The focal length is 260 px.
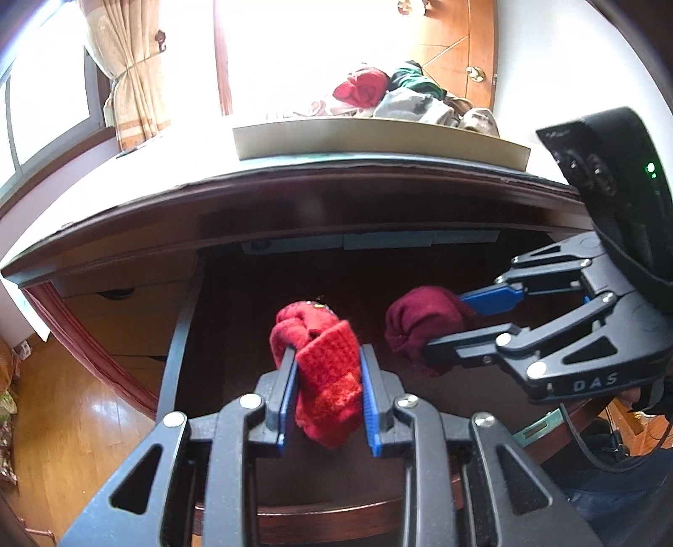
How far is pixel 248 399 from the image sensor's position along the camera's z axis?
0.075 m

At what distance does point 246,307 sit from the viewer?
0.885ft

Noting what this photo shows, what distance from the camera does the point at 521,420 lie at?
0.551 ft

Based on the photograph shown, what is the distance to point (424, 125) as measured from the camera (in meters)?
0.175

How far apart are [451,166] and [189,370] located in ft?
0.800

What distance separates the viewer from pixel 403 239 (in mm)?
333

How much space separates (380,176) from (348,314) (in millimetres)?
147

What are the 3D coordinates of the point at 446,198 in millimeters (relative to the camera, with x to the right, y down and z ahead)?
(93, -71, 183)

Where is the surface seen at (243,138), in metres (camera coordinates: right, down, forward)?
(-0.069, -0.118, 0.173)

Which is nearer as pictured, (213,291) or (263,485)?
(263,485)

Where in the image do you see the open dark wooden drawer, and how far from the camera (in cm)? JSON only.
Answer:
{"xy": [261, 303], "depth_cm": 27.4}

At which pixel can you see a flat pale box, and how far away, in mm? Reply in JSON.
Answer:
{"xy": [379, 143], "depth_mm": 186}

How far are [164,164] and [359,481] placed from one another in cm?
35.2

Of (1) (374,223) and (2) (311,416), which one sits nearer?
(2) (311,416)

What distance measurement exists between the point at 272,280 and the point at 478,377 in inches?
9.76

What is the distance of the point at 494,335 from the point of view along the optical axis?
0.108 m

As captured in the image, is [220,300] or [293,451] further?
[220,300]

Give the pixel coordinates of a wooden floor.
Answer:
(63, 400)

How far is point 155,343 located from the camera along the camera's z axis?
333mm

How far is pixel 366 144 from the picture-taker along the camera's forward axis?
7.35 inches
